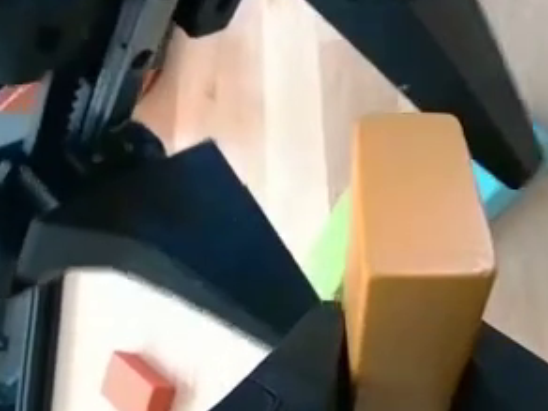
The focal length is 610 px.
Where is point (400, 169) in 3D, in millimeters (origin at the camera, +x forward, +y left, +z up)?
(71, -15, 4)

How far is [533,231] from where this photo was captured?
216mm

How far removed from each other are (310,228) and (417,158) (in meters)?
0.236

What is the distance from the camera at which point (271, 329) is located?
135 mm

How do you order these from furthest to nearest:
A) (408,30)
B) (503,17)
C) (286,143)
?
(286,143)
(503,17)
(408,30)

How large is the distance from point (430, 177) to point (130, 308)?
380mm

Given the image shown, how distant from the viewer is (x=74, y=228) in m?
0.141

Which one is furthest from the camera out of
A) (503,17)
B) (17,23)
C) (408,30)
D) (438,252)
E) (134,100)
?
(503,17)

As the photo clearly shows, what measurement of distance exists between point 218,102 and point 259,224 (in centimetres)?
25.7

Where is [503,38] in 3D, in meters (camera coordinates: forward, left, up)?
(0.248, -0.096, 0.070)

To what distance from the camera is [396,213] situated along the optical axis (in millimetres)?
66

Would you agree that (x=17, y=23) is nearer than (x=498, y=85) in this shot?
No

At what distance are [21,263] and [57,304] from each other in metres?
0.379

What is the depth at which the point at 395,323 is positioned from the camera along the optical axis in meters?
0.065

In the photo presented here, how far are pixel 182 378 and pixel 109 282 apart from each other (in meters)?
0.124

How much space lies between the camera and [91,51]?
0.140 meters

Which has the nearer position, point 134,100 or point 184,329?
point 134,100

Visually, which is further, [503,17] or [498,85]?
[503,17]

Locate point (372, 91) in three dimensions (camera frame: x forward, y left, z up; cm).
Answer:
(29.9, -4.9, 5.6)

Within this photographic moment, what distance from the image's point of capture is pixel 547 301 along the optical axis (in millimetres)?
206

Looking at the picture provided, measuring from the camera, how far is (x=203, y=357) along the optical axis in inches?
13.70

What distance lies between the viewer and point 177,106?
445 millimetres

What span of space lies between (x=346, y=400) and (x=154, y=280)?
0.249 ft
